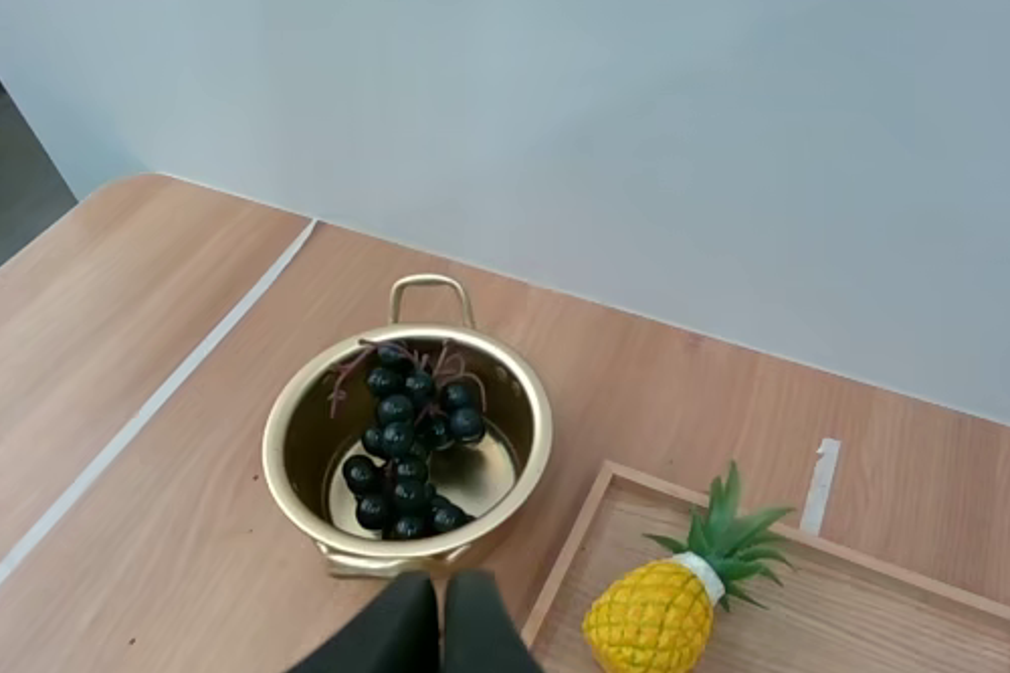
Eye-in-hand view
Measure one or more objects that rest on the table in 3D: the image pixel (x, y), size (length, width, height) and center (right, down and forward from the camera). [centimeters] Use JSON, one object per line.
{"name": "gold metal pot", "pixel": [304, 447], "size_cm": [16.2, 16.0, 8.2], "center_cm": [-5.3, 7.4, 47.2]}

